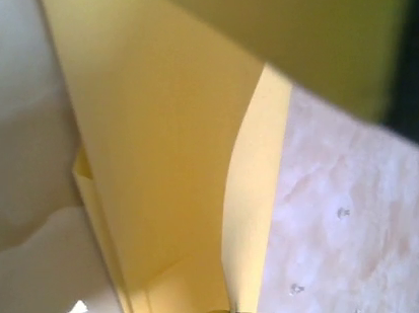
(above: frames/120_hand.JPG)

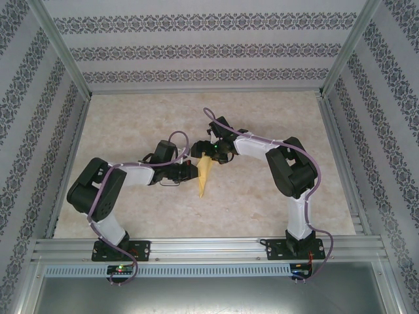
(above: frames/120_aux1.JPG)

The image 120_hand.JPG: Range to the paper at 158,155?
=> About 0.112 metres
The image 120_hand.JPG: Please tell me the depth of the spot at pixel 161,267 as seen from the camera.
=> About 0.114 metres
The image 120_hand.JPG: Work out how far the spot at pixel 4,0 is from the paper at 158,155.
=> About 0.050 metres
